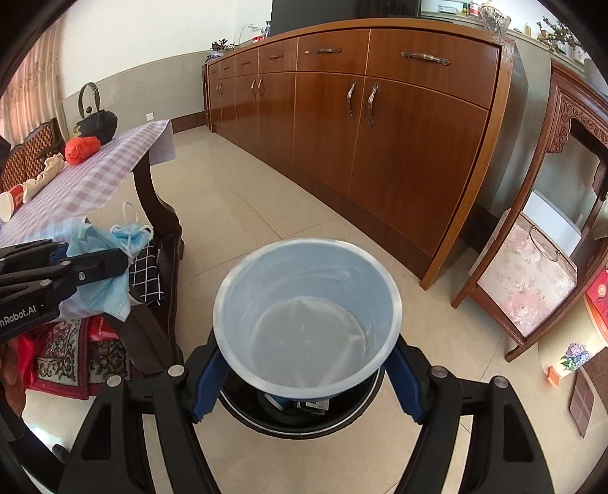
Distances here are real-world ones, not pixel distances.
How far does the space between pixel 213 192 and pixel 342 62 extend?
2.690 ft

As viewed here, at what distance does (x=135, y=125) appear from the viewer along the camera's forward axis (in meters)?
1.717

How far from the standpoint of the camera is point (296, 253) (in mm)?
125

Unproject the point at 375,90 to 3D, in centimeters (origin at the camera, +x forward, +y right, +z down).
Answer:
(51.1, 19.5, -48.9)

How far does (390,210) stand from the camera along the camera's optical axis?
68.6 cm

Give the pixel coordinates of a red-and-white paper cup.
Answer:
[10,203]

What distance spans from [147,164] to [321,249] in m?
0.636

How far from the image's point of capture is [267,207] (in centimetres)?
94.7

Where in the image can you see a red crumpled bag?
[82, 149]

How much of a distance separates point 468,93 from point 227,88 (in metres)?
1.615

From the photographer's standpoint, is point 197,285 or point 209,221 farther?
point 209,221

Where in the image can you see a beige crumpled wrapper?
(44, 175)

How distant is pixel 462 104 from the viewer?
347 mm

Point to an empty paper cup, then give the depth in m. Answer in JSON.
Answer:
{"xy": [308, 312], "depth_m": 0.133}

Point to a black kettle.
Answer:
(95, 118)

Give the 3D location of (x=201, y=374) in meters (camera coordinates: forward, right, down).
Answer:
(0.070, -0.037, 0.040)

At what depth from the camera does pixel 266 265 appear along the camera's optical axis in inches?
4.79

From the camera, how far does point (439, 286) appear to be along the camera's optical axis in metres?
0.680

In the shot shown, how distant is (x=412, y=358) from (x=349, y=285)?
56 millimetres

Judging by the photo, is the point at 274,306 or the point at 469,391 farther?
the point at 274,306

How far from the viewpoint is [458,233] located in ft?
1.669

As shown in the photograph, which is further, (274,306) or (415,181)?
(415,181)
